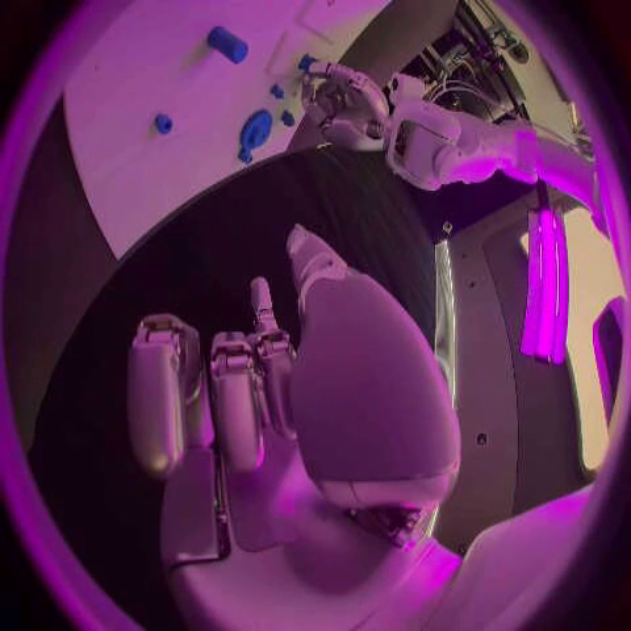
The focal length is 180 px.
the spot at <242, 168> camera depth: 28.7 centimetres
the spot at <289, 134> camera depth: 31.5 centimetres
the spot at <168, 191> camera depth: 17.1 centimetres
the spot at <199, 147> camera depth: 16.3 centimetres
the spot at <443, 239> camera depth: 210.5 centimetres
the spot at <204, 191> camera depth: 24.3 centimetres
